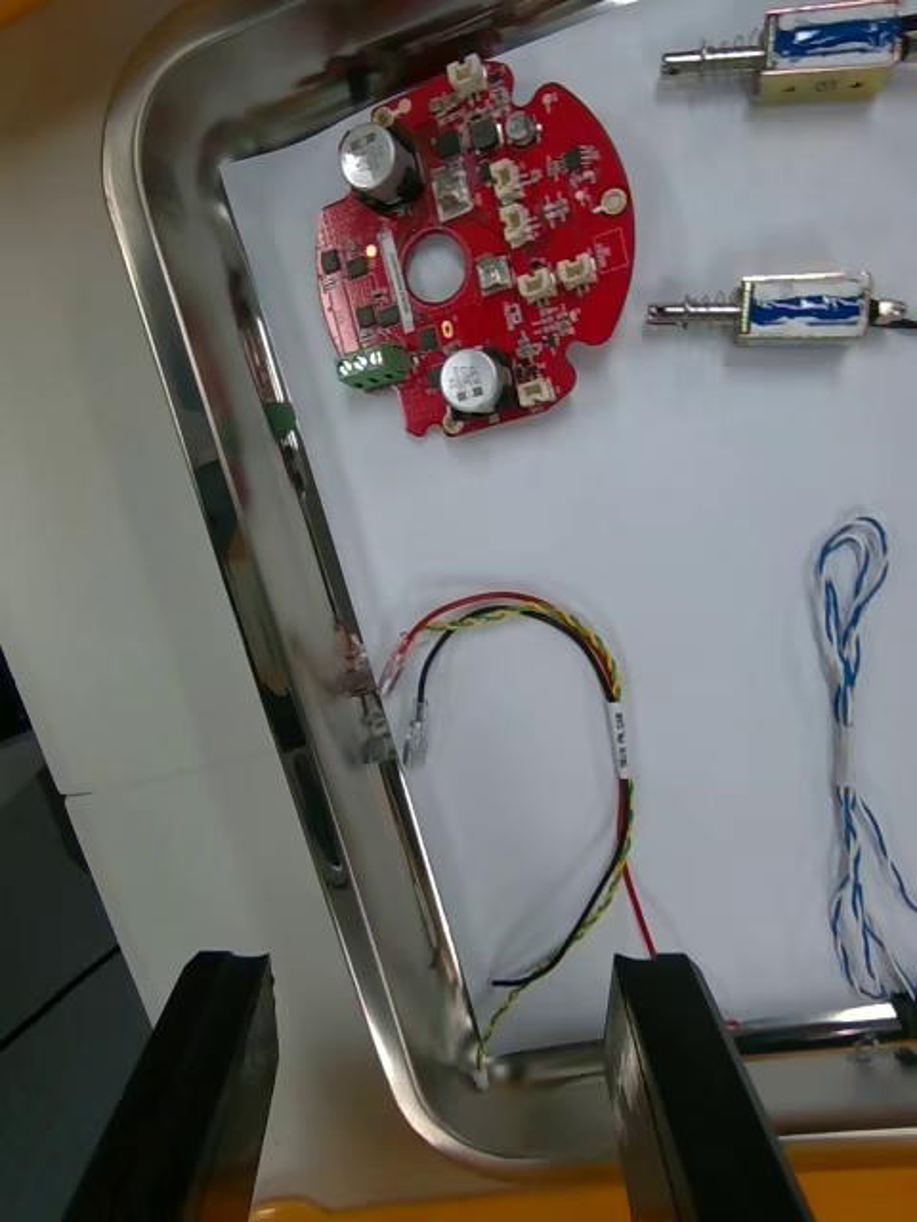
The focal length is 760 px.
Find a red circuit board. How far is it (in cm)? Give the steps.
Position in the image: (568, 180)
Opposite edges: (426, 82), (526, 415)
Apparent size = sqrt((526 - 426)^2 + (415 - 82)^2) = 348 px
Physical size: about 8.9 cm
Depth = focal length * physical size / apparent size = 760 * 8.9 / 348 = 19.4 cm
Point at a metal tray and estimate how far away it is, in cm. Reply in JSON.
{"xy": [201, 90], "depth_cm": 19.7}
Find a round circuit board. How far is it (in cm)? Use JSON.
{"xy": [543, 222], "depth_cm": 19.1}
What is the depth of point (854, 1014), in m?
0.231
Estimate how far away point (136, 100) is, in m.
0.192
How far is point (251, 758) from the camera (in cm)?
25.9
